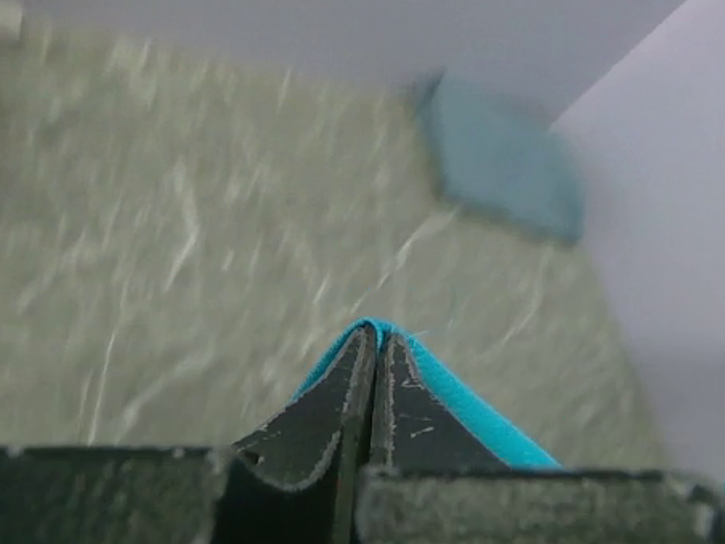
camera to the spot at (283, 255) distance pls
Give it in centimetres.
70.9 centimetres or so.
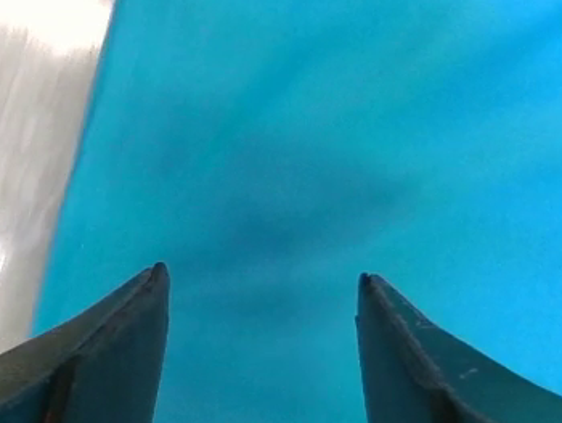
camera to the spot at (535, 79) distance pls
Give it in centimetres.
25.0 centimetres or so.
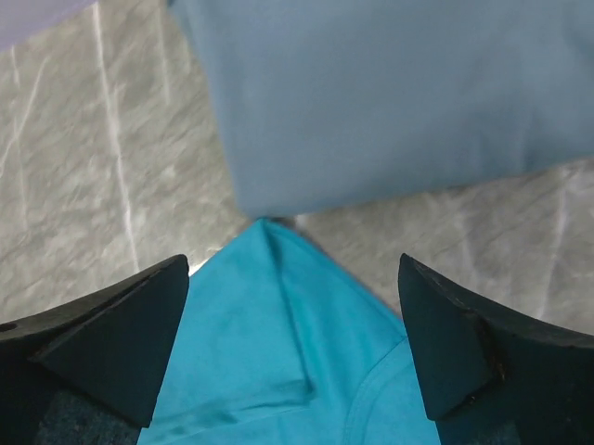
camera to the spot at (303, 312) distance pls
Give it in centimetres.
24.5 centimetres or so.
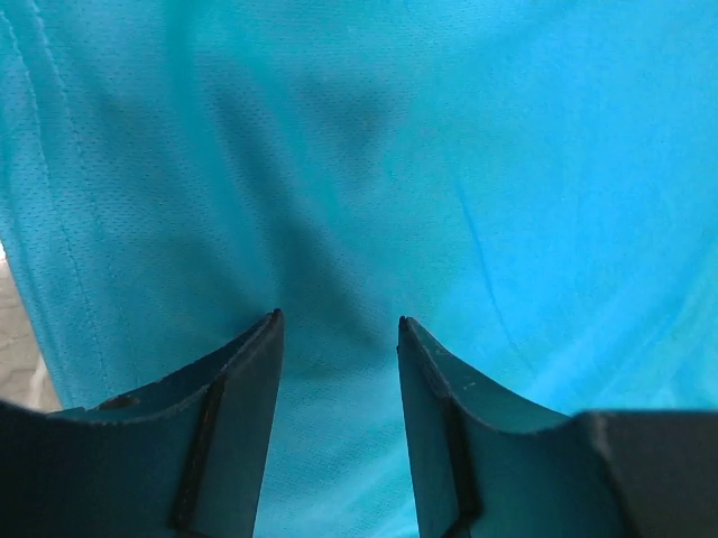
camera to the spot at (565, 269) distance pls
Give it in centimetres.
22.2 centimetres or so.
